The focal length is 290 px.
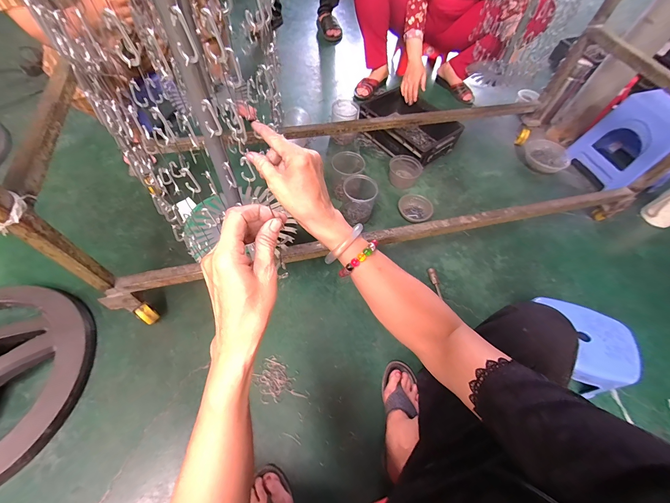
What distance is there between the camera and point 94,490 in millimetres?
578

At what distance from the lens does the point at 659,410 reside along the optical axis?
73.7 cm

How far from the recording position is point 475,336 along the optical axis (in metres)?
0.336

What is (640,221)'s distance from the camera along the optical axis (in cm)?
111.1

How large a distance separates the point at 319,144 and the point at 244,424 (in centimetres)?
108.6

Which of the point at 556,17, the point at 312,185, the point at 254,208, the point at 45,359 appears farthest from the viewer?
the point at 556,17

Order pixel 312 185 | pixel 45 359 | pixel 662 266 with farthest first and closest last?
1. pixel 662 266
2. pixel 45 359
3. pixel 312 185

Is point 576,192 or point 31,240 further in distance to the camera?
point 576,192

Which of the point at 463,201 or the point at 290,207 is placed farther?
the point at 463,201

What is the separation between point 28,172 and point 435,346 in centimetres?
66.6

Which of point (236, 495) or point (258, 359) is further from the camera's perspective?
point (258, 359)

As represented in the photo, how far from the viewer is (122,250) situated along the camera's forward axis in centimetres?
88.0

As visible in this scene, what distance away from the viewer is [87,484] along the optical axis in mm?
584

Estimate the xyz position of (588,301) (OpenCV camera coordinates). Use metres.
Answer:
(0.782, 0.155, 0.898)

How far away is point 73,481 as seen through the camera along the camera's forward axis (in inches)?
23.00

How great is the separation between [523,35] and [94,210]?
1411 millimetres

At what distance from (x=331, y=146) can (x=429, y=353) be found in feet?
3.280

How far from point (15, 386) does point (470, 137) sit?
1.563m

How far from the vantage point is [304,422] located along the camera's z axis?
655mm

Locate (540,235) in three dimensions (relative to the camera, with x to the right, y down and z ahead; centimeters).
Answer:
(71.1, -5.5, 101.0)

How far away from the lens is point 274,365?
2.352 feet

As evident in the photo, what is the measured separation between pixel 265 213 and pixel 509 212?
796 millimetres

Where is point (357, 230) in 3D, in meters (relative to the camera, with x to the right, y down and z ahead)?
(0.028, -0.026, 0.355)
